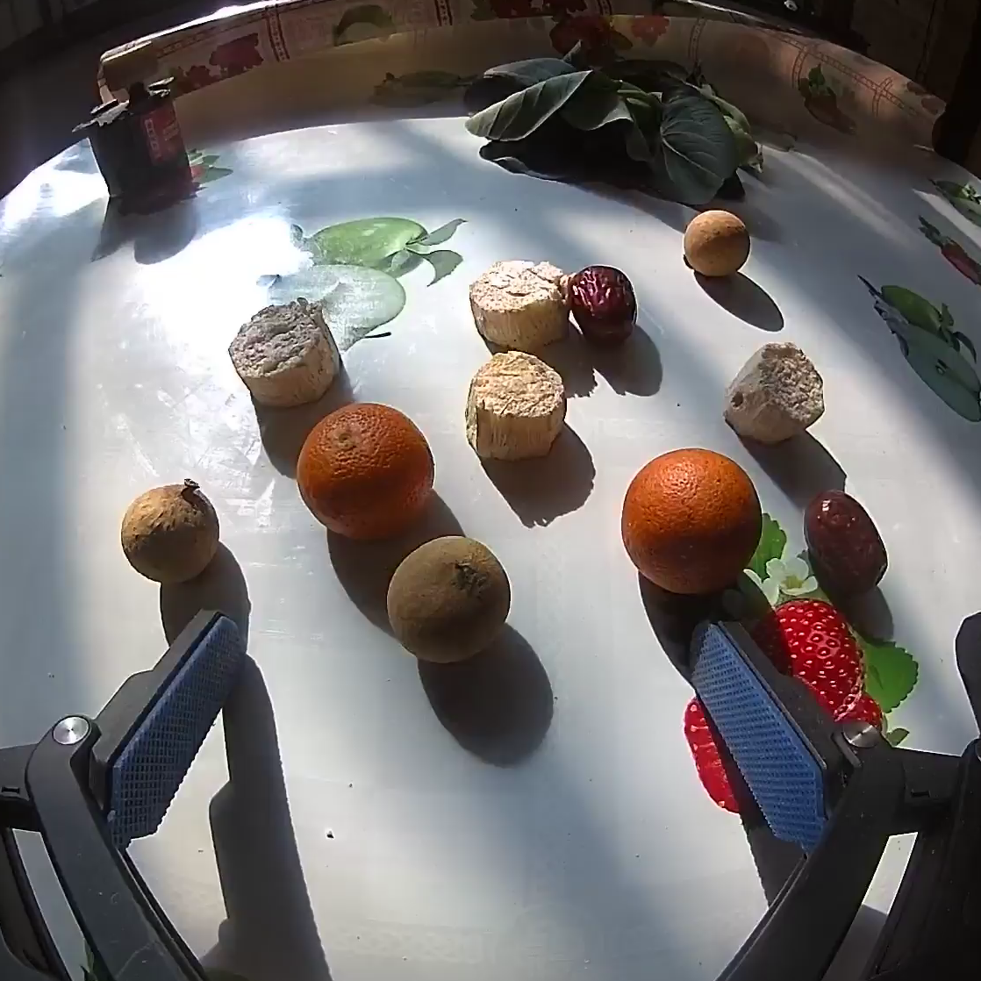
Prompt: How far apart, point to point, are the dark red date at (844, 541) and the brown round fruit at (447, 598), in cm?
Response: 9.9 centimetres

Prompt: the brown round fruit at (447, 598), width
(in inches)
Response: 1.0 inches

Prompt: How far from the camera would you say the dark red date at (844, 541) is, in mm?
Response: 111 millimetres

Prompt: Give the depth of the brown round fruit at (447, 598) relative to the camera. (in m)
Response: 0.101 metres

